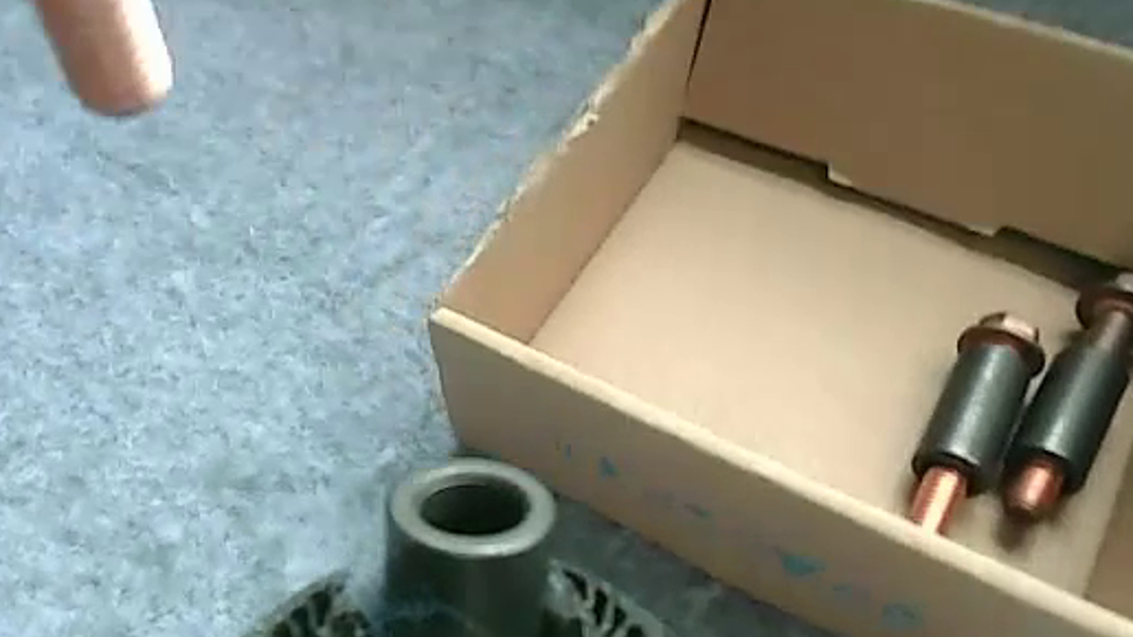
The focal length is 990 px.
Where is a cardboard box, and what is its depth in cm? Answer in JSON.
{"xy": [824, 168], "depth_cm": 29.9}
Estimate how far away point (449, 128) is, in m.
0.325
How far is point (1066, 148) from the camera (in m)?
0.256
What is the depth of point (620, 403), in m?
0.198
